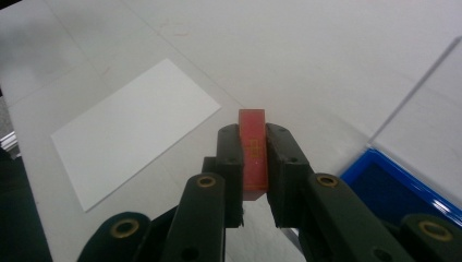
* **the paper tip-to-tip length:** 5.9 in.
* **farther target (the paper, the red block):** The paper.
